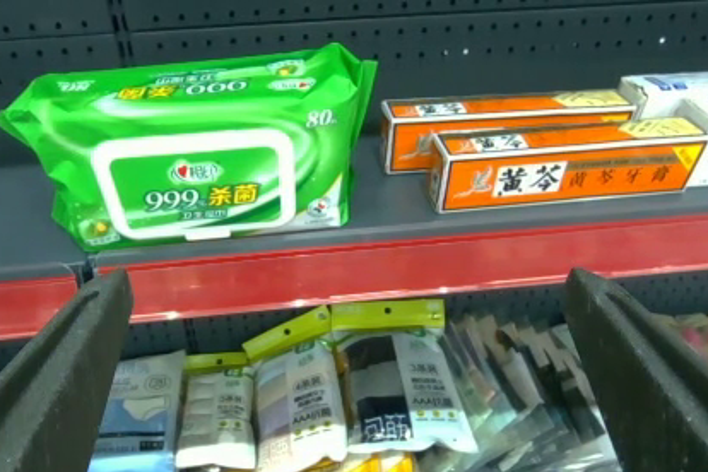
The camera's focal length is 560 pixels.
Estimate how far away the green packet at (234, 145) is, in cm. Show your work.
Real span ≈ 18.8 cm
Opposite edges: (43, 166), (358, 133)
Apparent span = √((358 − 43)² + (166 − 133)²) = 317 px
Distance = focal length × real span / apparent span = 560 × 18.8 / 317 = 33.2 cm
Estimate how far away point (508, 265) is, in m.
0.41
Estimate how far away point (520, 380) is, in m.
0.82
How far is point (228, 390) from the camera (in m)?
0.79
